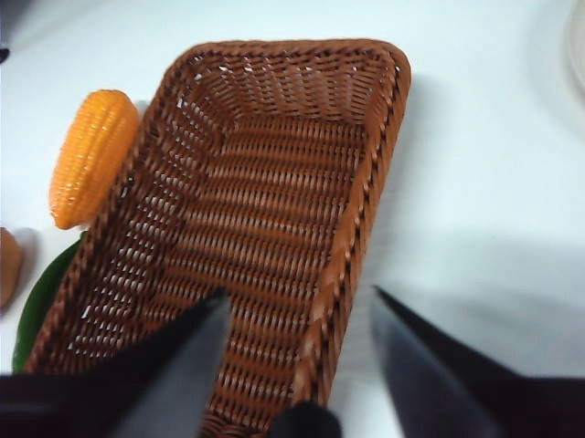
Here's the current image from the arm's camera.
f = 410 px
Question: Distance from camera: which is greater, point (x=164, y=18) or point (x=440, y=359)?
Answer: point (x=164, y=18)

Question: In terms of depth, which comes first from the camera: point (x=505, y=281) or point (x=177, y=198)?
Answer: point (x=505, y=281)

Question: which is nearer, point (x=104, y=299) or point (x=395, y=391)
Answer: point (x=395, y=391)

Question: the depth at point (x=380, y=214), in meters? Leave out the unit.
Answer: 0.305

